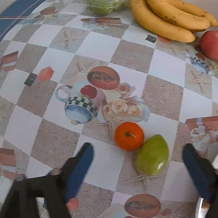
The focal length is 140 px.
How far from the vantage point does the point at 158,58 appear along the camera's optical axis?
0.725 feet

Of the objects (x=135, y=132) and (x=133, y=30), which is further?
(x=133, y=30)

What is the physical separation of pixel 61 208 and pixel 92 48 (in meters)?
0.24

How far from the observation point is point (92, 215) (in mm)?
147

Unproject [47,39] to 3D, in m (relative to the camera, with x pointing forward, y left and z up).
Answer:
(0.238, 0.137, 0.142)

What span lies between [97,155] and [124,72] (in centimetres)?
13.3

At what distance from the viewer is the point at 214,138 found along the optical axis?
0.18 meters

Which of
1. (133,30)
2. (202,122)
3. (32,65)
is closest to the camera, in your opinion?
(202,122)

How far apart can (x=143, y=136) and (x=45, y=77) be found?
184mm

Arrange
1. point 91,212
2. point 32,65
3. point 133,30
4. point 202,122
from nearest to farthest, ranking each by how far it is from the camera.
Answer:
point 91,212
point 202,122
point 32,65
point 133,30

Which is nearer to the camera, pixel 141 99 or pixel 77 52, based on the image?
pixel 141 99

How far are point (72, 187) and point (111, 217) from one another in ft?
0.43

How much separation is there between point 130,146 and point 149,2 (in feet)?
0.90

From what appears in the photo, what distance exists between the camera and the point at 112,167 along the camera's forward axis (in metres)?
0.17

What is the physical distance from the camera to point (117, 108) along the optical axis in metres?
0.20

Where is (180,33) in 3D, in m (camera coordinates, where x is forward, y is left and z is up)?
(0.217, -0.137, 0.155)

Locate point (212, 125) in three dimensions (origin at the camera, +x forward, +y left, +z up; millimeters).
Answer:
(183, -175, -29)

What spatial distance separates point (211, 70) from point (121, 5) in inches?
9.95

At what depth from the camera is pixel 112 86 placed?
0.21 meters

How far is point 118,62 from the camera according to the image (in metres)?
0.22

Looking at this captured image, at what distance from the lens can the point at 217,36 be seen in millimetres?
190

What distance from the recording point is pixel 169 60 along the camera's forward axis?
221 millimetres

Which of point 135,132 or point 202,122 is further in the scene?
point 202,122
